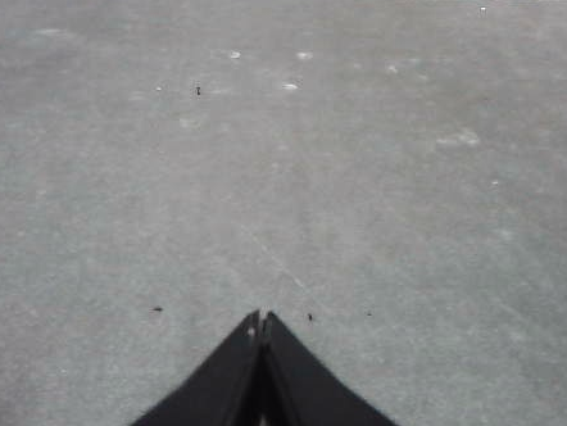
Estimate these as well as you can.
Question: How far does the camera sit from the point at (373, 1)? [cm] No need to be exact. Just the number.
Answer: 69

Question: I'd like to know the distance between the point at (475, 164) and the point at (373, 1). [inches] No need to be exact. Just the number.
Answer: 14

